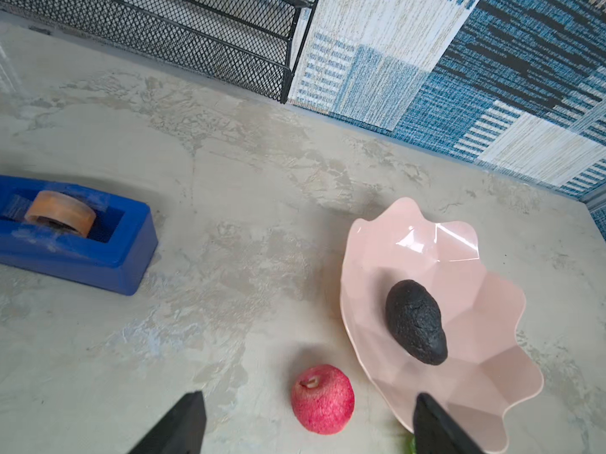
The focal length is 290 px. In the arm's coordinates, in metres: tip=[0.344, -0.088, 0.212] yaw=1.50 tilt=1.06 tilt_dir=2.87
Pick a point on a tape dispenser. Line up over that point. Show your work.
Tape dispenser: at (33, 247)
Going straight down, the gripper lands at: (231, 429)
Offset right in the image ≈ -0.166 m
Offset up in the image ≈ 0.108 m
Image right, in the arm's axes = (cos(yaw), sin(yaw)) = (cos(1.50), sin(1.50)) = (0.071, 0.997)
Image up, in the arm's axes = (-sin(yaw), cos(yaw)) = (-0.997, 0.071)
Move = offset right · image right + offset up · image up = -0.166 · (0.071, 0.997) + 0.108 · (-0.997, 0.071) = (-0.119, -0.158) m
New position = tip + move = (0.344, -0.088) + (-0.119, -0.158) = (0.225, -0.246) m
Length of the move = √((-0.119)² + (-0.158)²) = 0.198 m
Lined up before moving (within 0.02 m)? 0.198 ≥ 0.02, so no
